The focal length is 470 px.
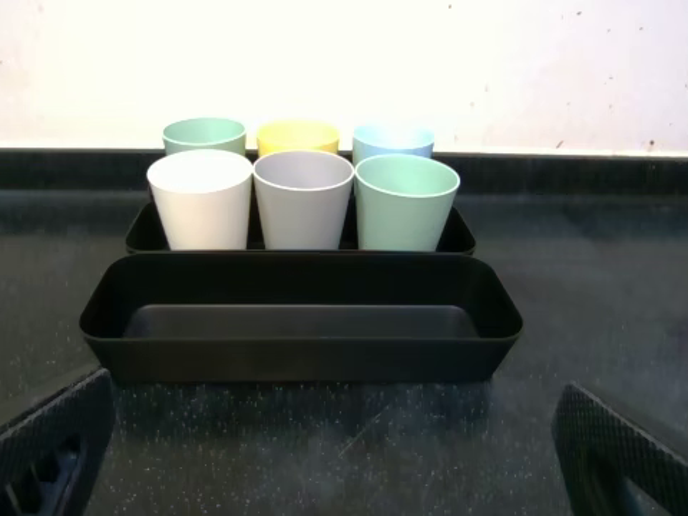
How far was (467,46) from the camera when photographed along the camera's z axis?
1.437 feet

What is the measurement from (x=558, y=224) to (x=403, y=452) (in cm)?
31.3

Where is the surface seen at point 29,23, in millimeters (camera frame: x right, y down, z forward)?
(-278, -207, 387)

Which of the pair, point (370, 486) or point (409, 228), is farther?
point (409, 228)

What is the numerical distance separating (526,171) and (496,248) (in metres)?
0.121

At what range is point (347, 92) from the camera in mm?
446

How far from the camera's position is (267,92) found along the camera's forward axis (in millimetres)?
438

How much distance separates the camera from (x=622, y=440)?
0.265 ft

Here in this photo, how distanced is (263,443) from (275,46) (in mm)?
339

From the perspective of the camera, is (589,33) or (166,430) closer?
(166,430)

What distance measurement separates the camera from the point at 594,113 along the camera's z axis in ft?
1.600

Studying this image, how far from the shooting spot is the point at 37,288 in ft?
1.106

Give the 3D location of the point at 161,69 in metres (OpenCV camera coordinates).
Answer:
(-0.170, -0.175, 0.418)

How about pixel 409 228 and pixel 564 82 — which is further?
pixel 564 82

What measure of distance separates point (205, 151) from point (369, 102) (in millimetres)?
180

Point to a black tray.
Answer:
(300, 333)

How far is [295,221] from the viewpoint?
330 mm

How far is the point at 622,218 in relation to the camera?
1.612ft
